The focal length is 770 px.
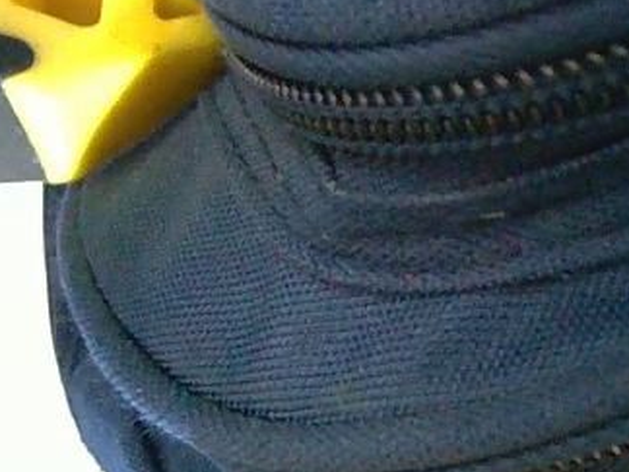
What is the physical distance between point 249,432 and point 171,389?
0.039ft

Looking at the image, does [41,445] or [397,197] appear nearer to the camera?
[397,197]

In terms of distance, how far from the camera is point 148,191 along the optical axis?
0.343 ft

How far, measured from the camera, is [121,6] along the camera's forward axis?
0.105 metres

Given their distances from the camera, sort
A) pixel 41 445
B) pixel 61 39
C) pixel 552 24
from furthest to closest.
1. pixel 41 445
2. pixel 61 39
3. pixel 552 24

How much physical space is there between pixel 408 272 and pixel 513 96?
0.066 ft

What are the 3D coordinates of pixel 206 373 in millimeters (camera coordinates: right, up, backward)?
(-12, -15, -85)

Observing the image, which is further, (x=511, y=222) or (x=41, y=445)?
(x=41, y=445)

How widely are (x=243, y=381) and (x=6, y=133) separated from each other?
0.050 meters

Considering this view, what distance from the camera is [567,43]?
0.063 metres

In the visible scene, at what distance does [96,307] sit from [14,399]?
12.89 inches

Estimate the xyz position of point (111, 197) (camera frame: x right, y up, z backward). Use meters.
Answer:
(-0.028, 0.005, -0.111)

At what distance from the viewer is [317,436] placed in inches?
2.99

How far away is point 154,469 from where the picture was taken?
0.363 ft

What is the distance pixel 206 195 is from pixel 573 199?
4.4 cm

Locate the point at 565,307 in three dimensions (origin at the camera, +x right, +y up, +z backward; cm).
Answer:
(2.3, -0.7, -6.9)

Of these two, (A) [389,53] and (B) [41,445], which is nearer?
(A) [389,53]

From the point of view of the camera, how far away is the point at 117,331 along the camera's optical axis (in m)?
0.095

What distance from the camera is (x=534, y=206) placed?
0.231 ft

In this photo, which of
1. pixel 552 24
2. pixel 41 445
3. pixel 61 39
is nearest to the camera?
pixel 552 24

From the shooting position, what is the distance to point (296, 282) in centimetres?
8.1

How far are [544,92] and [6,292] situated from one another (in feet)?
1.305

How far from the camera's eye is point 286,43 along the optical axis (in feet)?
0.251
